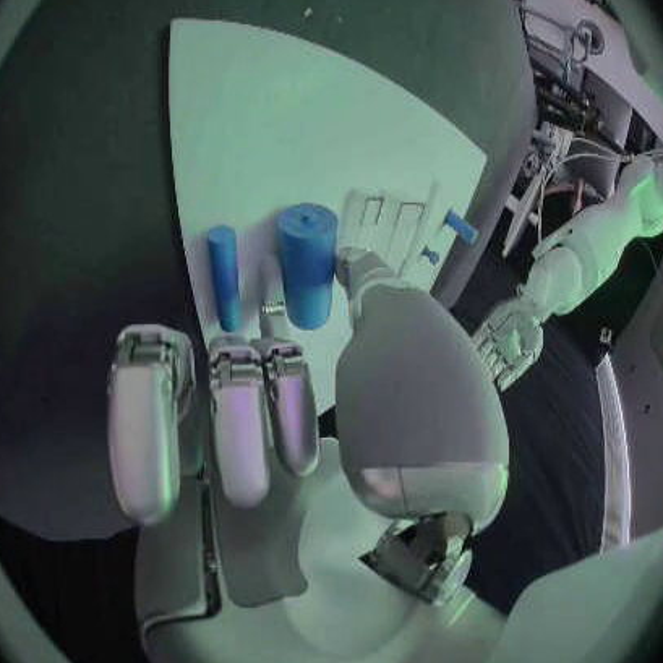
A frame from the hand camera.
Question: Camera distance of the surface at (263, 222)?
Answer: The surface at (263, 222) has a depth from the camera of 11.4 centimeters.

Question: What's the distance between the short blue plastic cylinder at (305, 263) and the surface at (323, 72)? It may not be in the frame, in which case answer "None".
Answer: Between the short blue plastic cylinder at (305, 263) and the surface at (323, 72), the distance is 8.5 centimeters.

Question: Of the surface at (252, 206) and the surface at (183, 119), which is a longer way from the camera?
Answer: Of the surface at (252, 206) and the surface at (183, 119), the one farther from the camera is the surface at (252, 206).

